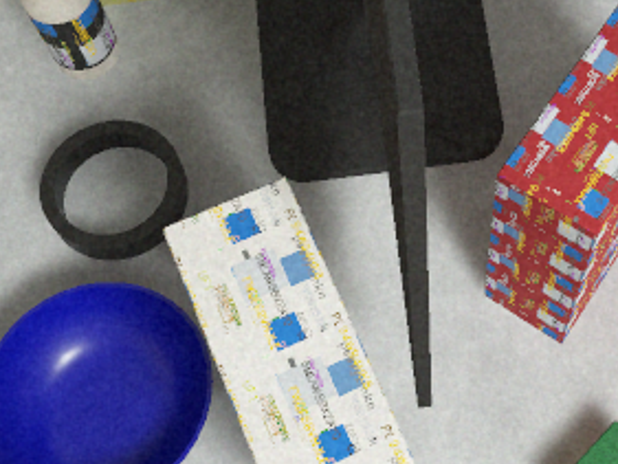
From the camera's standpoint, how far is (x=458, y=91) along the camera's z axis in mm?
892

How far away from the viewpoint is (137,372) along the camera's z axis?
848mm

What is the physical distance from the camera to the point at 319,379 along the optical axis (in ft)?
2.001

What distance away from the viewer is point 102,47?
0.909 metres

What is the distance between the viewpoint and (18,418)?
831mm

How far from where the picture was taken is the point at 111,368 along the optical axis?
85.1 cm
